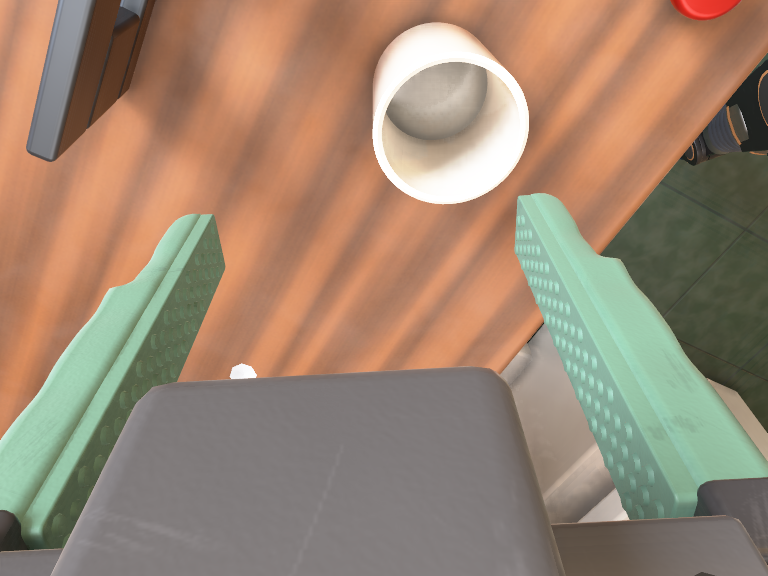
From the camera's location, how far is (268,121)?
0.344 m

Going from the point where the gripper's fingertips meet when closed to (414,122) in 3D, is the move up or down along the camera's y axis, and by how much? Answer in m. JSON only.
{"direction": "up", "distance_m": 0.077}

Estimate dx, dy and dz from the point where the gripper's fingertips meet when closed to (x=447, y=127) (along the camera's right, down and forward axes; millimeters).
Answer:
(40, -75, 176)

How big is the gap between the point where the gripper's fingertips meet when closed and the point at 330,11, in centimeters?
19.4

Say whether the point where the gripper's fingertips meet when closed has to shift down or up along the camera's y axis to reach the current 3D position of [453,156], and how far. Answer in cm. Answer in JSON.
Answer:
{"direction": "up", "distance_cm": 5.5}

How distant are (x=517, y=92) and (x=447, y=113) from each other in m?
0.080

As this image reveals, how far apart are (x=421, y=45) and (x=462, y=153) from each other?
0.066m

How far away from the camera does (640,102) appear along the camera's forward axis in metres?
0.347

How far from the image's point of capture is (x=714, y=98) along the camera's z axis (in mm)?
347

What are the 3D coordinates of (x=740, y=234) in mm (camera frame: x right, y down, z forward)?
(779, -117, 1339)

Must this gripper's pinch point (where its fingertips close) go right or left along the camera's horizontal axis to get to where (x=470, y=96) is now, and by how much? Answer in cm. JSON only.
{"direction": "right", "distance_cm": 5.2}

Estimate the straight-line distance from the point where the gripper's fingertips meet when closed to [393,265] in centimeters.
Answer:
23.3

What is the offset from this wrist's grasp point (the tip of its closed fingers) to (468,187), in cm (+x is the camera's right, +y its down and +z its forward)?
(4.5, -3.3, 12.7)

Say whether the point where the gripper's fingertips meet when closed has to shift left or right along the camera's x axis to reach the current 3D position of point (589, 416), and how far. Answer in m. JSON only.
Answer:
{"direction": "right", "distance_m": 0.042}

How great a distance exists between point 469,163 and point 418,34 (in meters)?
0.067

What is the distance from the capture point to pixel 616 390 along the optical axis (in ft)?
0.316

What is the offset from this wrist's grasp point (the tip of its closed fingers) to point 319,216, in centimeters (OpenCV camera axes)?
(-3.5, -2.9, 21.0)

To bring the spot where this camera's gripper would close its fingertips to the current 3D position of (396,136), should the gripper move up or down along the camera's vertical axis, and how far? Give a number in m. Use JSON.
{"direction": "up", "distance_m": 0.066}

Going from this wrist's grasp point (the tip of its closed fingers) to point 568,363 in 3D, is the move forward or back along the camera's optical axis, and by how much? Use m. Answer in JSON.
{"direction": "back", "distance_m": 0.046}

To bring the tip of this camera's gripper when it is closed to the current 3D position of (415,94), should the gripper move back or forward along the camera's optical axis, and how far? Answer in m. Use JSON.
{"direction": "forward", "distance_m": 0.165}
